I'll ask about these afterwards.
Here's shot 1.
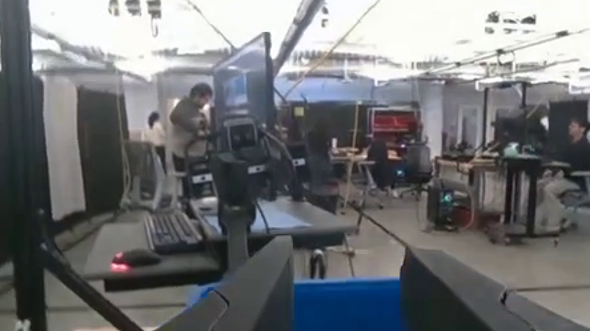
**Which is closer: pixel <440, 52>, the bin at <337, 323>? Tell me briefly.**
the bin at <337, 323>

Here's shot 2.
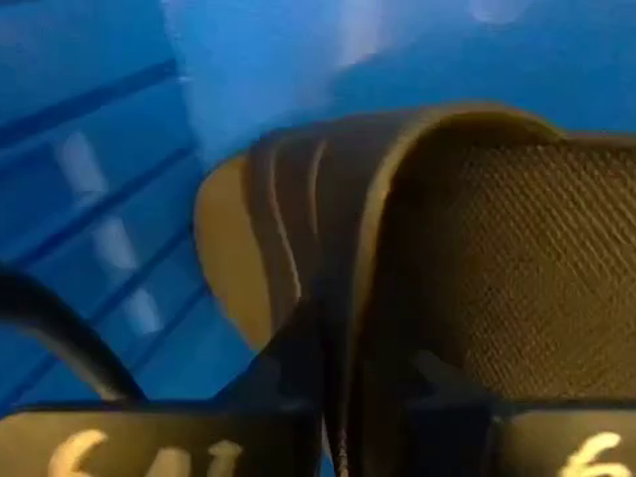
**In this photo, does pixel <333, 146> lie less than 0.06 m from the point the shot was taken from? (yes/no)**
No.

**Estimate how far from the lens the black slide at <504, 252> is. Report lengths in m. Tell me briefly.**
About 0.12 m.

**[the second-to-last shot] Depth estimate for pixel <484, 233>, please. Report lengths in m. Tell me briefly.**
Roughly 4.94 m from the viewpoint.

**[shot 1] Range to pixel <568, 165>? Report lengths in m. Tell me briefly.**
About 4.98 m from the camera.

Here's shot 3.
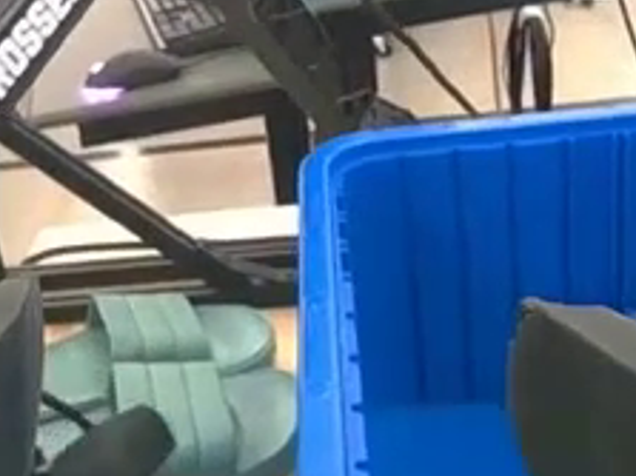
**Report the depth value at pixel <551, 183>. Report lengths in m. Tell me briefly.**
Approximately 0.59 m.

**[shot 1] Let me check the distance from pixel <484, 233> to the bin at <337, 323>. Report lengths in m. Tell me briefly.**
Looks like 4.81 m.

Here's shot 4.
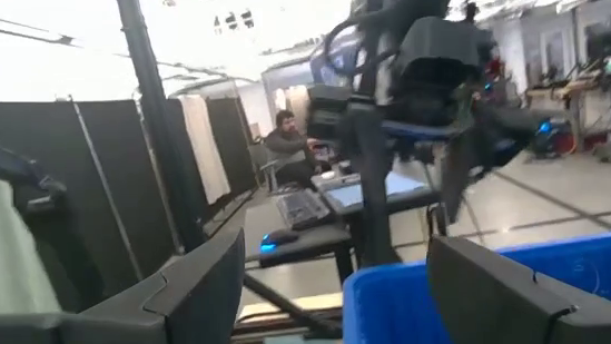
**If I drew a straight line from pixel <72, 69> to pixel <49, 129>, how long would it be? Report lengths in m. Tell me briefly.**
~0.91 m

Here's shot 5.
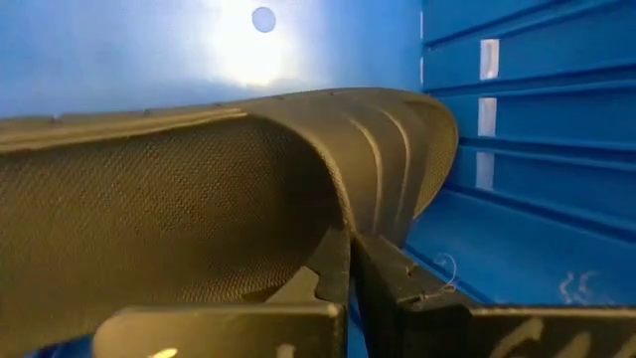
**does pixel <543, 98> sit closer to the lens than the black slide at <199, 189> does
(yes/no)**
No.

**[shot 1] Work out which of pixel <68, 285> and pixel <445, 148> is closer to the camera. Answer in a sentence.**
Pretty sure it's pixel <68, 285>.

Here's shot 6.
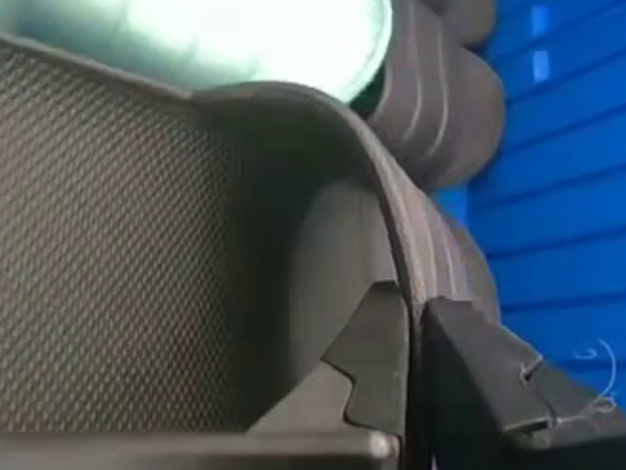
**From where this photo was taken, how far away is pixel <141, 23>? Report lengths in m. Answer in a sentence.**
It's roughly 0.19 m from the lens.

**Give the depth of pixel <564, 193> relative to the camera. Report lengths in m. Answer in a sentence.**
I'd estimate 0.33 m.

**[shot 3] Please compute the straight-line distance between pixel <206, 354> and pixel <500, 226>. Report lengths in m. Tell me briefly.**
Straight line: 0.23 m.

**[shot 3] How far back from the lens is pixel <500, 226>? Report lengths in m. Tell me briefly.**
About 0.60 m from the camera.

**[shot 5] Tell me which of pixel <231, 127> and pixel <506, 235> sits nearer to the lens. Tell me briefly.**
Going with pixel <231, 127>.

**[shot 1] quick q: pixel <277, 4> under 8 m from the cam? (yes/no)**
Yes.

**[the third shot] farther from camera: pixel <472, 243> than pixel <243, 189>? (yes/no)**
No.

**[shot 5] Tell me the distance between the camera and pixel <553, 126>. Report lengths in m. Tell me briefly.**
Somewhere near 0.15 m.

